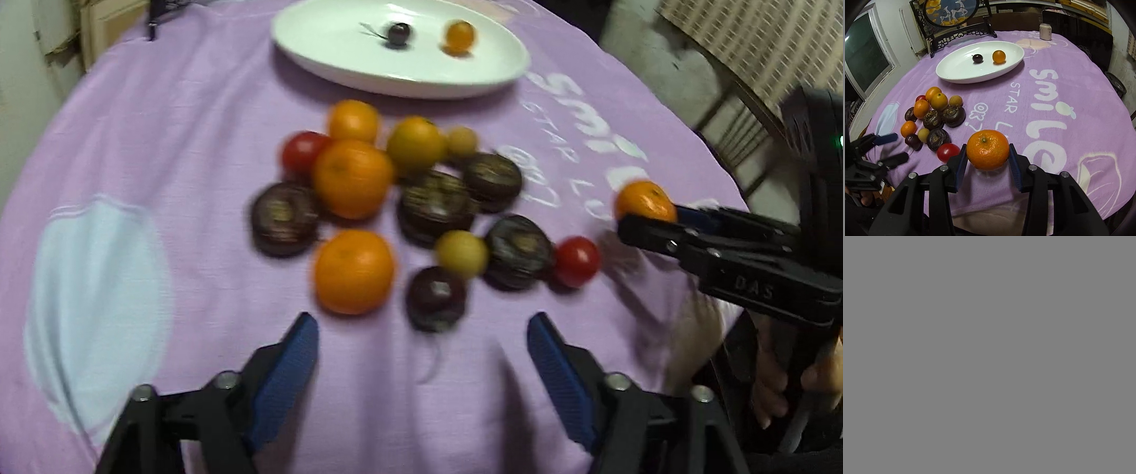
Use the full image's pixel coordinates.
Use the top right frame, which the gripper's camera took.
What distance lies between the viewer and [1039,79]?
0.22 meters

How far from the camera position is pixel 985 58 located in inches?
12.29

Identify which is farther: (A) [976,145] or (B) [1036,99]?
(B) [1036,99]

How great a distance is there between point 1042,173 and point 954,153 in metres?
0.11

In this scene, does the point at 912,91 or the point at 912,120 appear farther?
the point at 912,91

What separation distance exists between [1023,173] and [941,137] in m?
0.13

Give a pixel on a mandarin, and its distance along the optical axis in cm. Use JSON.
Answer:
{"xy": [988, 151], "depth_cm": 9.6}

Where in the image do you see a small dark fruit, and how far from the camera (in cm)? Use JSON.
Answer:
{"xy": [977, 58], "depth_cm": 28.4}

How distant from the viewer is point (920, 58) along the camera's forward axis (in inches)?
47.42

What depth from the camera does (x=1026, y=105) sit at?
0.19 m

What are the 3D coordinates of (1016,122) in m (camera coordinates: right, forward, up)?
(0.044, 0.170, -0.006)

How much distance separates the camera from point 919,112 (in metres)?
0.19

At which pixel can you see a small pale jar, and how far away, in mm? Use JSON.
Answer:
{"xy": [1045, 32], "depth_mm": 368}

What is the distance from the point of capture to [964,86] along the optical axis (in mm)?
250

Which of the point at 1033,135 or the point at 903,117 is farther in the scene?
the point at 903,117

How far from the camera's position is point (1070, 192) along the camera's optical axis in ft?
0.15

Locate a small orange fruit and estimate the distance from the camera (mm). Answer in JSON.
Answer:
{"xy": [998, 56], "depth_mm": 256}

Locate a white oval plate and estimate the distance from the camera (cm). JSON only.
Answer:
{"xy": [954, 73], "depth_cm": 28.9}

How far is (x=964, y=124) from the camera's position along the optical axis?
0.18m

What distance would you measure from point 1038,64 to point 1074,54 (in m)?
0.20

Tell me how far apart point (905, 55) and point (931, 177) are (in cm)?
160.7

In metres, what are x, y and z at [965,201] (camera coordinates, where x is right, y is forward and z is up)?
(-0.029, 0.108, -0.103)
